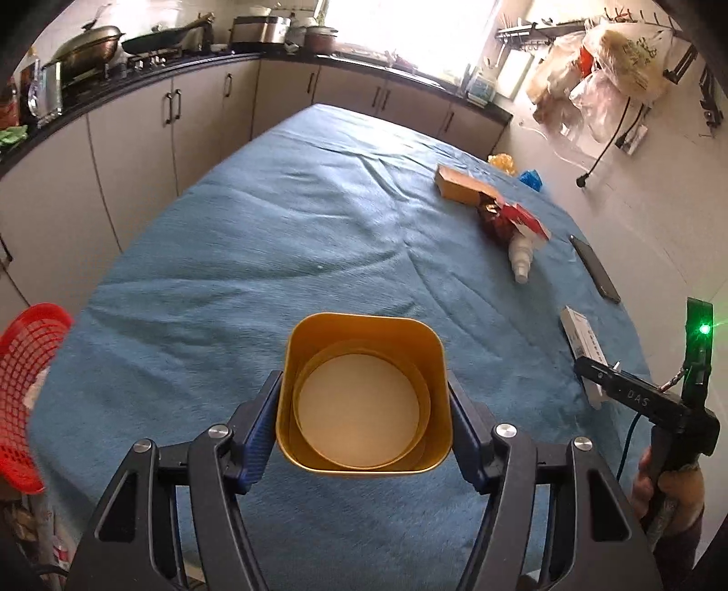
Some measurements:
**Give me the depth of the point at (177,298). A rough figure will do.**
About 153 mm

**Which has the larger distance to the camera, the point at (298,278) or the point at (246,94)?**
The point at (246,94)

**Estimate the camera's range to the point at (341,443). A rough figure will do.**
About 105 mm

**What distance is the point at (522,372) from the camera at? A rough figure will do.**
About 198 mm

